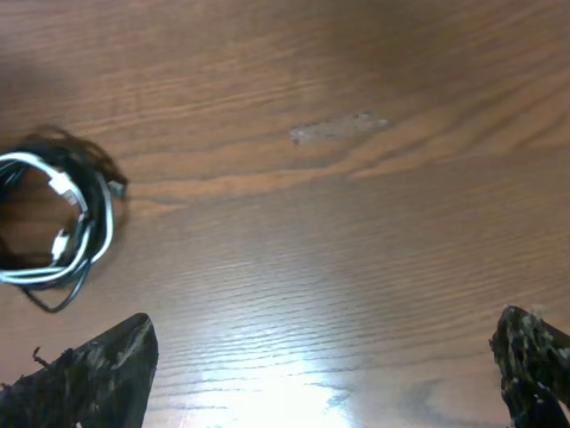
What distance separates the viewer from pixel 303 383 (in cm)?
33.1

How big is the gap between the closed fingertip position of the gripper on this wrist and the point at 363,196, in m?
0.243

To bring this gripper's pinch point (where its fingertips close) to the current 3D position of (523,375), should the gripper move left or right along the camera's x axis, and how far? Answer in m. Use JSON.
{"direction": "right", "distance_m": 0.044}

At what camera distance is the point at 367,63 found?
325mm

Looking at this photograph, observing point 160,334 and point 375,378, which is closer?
point 375,378

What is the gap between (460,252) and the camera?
31.6 centimetres

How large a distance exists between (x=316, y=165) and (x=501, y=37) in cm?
19.3

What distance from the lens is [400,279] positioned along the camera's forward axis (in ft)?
1.056

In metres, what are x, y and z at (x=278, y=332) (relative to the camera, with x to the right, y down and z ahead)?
(-0.005, 0.102, 0.334)

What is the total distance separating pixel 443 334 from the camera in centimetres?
31.8

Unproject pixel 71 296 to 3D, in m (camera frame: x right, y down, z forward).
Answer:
(-0.184, 0.072, 0.349)

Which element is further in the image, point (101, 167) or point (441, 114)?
point (101, 167)

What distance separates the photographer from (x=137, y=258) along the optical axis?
348 mm

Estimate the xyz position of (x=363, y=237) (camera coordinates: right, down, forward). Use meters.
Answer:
(0.068, 0.020, 0.325)

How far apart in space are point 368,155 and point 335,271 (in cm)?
10.3

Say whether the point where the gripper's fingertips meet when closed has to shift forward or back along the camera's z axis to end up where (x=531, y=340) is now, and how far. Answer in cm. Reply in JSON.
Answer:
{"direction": "back", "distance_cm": 1.9}

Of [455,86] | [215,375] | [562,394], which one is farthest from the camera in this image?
[215,375]

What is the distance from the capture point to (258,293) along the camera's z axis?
1.102 feet

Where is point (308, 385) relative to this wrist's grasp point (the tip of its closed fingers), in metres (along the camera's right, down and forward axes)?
(0.013, 0.113, 0.236)

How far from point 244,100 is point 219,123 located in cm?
2.9

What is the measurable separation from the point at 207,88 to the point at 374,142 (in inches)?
6.00

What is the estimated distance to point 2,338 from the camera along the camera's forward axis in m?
0.362

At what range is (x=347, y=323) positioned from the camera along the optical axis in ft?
1.073

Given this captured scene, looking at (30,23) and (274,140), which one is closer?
(274,140)

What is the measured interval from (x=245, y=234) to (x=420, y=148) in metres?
0.168

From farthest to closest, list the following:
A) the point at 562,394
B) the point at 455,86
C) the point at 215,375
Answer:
1. the point at 215,375
2. the point at 455,86
3. the point at 562,394

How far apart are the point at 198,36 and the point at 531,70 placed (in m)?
0.288
